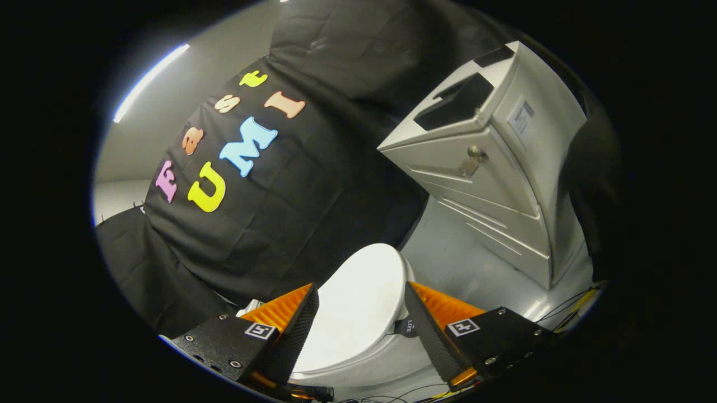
Camera distance of the shiny grey floor at 464,263? Tell me briefly.
About 61.4cm.
For this image, determine the depth of the big black cloth wall at 314,184. Tell me briefly.
100.8cm, roughly.
depth of pixel 317,258
Tell me briefly.
102.7cm, roughly.
